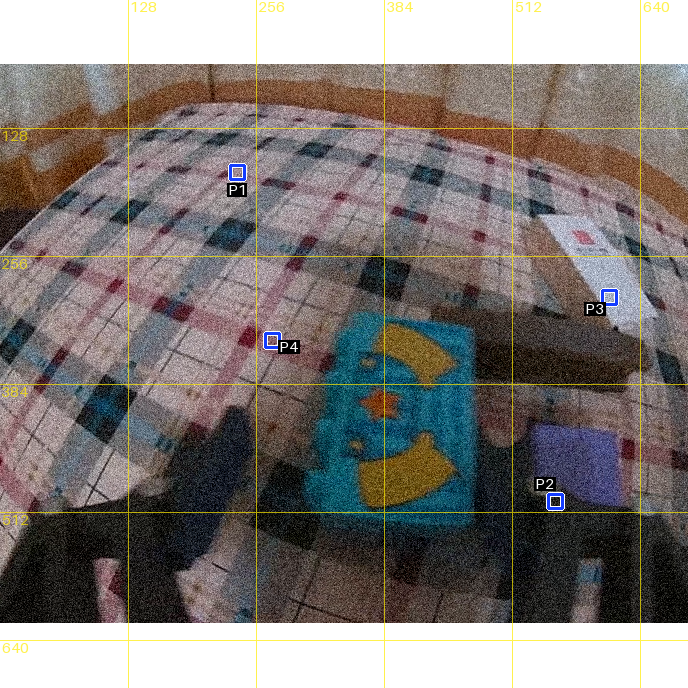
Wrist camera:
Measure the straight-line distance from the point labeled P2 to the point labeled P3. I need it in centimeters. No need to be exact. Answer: 12cm.
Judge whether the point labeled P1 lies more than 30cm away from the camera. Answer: No.
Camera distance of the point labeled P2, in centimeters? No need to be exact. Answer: 7cm.
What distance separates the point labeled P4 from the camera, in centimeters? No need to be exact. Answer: 15cm.
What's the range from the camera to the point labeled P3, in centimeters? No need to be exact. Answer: 14cm.
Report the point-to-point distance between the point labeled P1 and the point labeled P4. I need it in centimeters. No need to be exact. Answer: 14cm.
